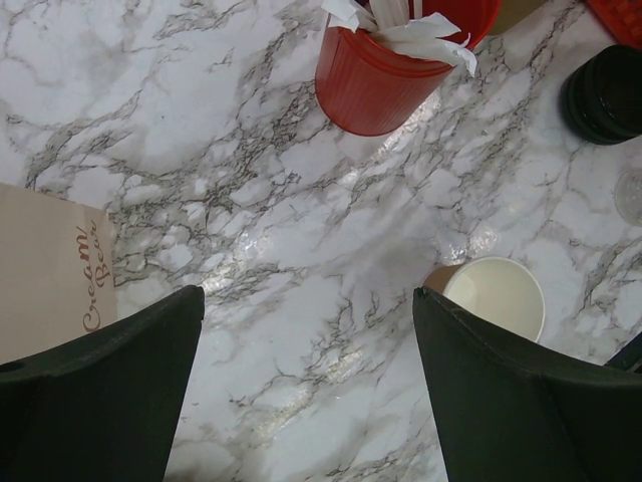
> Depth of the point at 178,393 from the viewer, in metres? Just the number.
0.125
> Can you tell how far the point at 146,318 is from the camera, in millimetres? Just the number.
108
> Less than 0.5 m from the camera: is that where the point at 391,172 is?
Yes
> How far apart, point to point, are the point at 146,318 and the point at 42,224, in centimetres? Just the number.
20.9
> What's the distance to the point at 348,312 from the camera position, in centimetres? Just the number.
38.6
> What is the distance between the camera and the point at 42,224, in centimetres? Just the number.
26.0
